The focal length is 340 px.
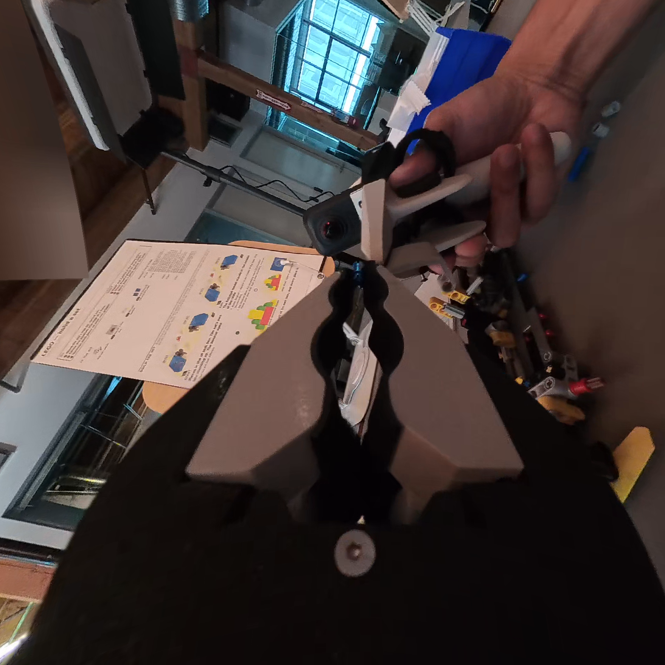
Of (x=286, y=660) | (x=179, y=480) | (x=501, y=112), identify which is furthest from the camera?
(x=501, y=112)

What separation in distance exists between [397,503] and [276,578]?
0.221 ft

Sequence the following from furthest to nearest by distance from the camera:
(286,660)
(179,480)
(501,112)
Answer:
(501,112)
(179,480)
(286,660)

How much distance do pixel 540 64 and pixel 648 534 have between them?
10.43 inches

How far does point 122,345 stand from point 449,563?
0.66 metres

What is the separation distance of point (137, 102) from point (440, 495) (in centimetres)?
103.5

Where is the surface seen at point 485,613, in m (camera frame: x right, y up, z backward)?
(0.020, -0.036, -0.044)

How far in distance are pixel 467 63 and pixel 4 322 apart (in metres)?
4.61

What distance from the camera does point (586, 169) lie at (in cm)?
22.5

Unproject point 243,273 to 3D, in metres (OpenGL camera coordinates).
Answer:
(-0.155, 0.113, -0.636)

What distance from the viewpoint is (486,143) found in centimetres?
21.0

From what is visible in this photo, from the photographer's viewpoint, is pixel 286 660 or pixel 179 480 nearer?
pixel 286 660

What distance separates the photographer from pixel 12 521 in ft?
10.67

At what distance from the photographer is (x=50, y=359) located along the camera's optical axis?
0.62 m

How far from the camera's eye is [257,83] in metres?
4.05

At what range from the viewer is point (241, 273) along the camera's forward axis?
2.088 feet

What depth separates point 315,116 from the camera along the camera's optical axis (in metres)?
4.11

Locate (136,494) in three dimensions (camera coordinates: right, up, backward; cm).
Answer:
(-3.4, -2.8, -6.6)

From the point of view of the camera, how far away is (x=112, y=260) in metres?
0.72

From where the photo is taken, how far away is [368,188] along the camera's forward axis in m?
0.18

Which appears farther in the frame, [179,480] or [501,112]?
[501,112]

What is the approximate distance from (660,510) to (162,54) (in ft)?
3.45
